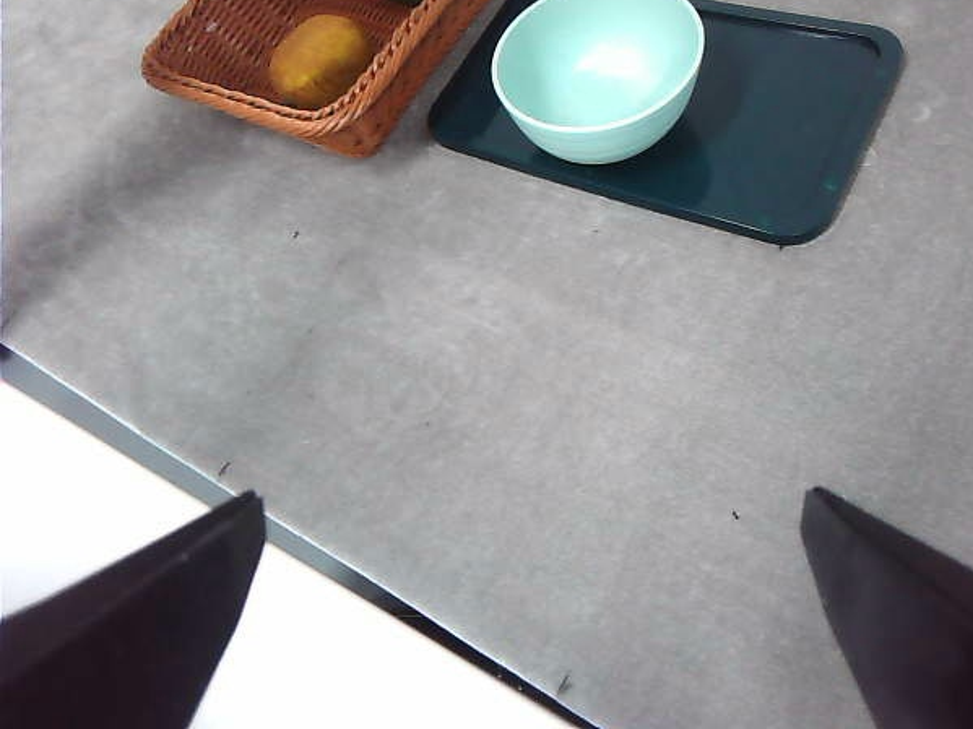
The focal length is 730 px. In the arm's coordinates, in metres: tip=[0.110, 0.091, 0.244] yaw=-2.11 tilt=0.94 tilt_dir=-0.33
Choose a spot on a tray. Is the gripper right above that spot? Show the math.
Tray: at (764, 151)
Spot straight below the gripper: (676, 675)
Error right in the picture: about 0.077 m
Error up in the picture: about 0.274 m
Picture right, in the arm's axes = (cos(yaw), sin(yaw)) = (cos(-2.11), sin(-2.11)) = (-0.513, -0.858)
Picture up, in the arm's axes = (-sin(yaw), cos(yaw)) = (0.858, -0.513)
Move = error right * picture right + error up * picture up = 0.077 * (-0.513, -0.858) + 0.274 * (0.858, -0.513) = (0.196, -0.207) m
Target = tip + move = (0.110, 0.091) + (0.196, -0.207) = (0.306, -0.116) m
Length of the move = sqrt(0.196^2 + (-0.207)^2) = 0.285 m
Lined up (within 0.02 m)? 0.285 >= 0.02, so no
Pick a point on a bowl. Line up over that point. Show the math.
Bowl: at (596, 64)
Spot straight below the gripper: (676, 675)
Error right in the picture: about -0.014 m
Error up in the picture: about 0.351 m
Picture right, in the arm's axes = (cos(yaw), sin(yaw)) = (cos(-2.11), sin(-2.11)) = (-0.513, -0.858)
Picture up, in the arm's axes = (-sin(yaw), cos(yaw)) = (0.858, -0.513)
Move = error right * picture right + error up * picture up = -0.014 * (-0.513, -0.858) + 0.351 * (0.858, -0.513) = (0.308, -0.168) m
Target = tip + move = (0.110, 0.091) + (0.308, -0.168) = (0.418, -0.077) m
Length of the move = sqrt(0.308^2 + (-0.168)^2) = 0.351 m
Lined up before the move (within 0.02 m)? 0.351 >= 0.02, so no
